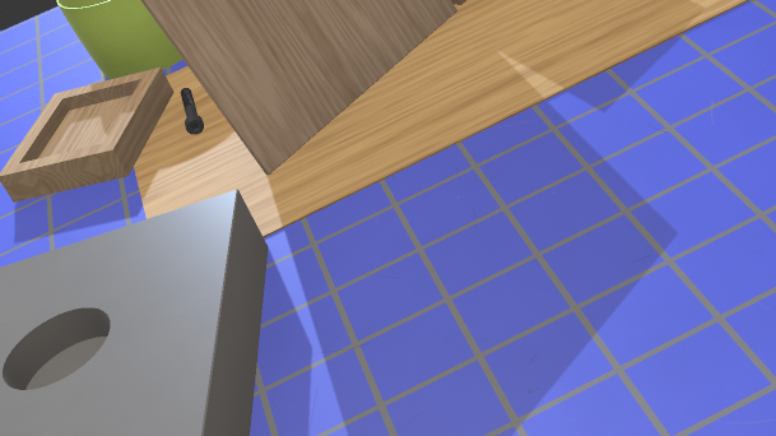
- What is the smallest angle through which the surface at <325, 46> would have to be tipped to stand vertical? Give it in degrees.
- 18 degrees
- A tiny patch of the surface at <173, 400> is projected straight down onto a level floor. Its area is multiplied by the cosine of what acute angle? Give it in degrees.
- 0 degrees
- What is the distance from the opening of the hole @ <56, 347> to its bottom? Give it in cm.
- 1.6 cm
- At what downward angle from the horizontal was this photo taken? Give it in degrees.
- 32 degrees
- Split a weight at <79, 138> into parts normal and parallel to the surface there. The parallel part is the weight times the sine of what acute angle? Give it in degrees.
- 0 degrees
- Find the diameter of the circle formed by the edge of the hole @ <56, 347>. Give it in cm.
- 4.3 cm
